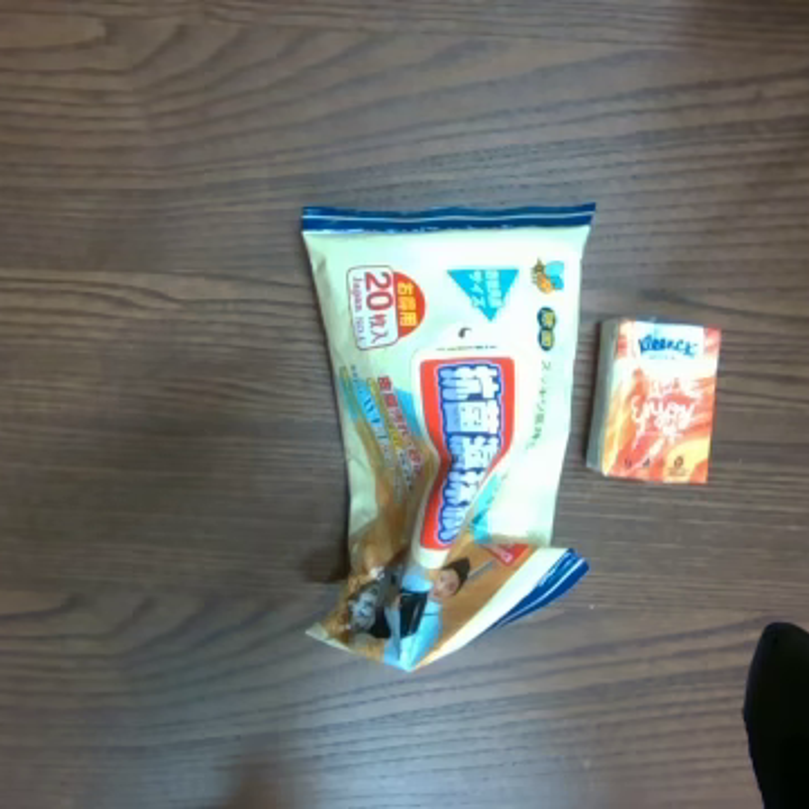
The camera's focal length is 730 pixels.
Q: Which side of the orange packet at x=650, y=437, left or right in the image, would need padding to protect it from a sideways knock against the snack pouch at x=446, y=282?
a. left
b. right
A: a.
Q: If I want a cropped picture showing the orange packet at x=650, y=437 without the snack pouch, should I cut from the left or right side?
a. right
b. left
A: b.
